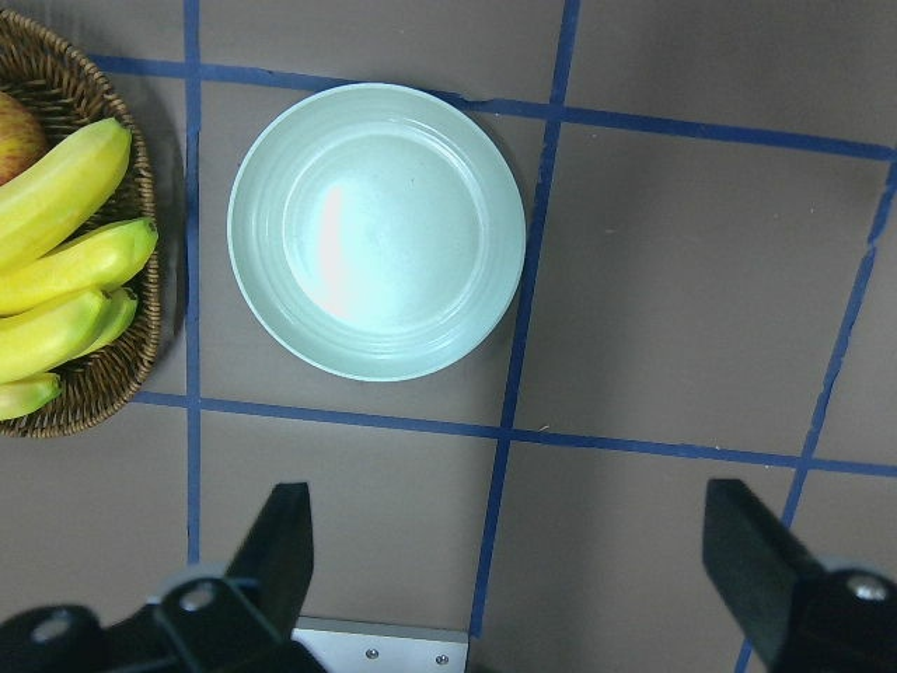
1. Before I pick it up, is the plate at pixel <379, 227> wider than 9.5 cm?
yes
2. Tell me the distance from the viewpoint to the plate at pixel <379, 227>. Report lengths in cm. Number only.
44.9
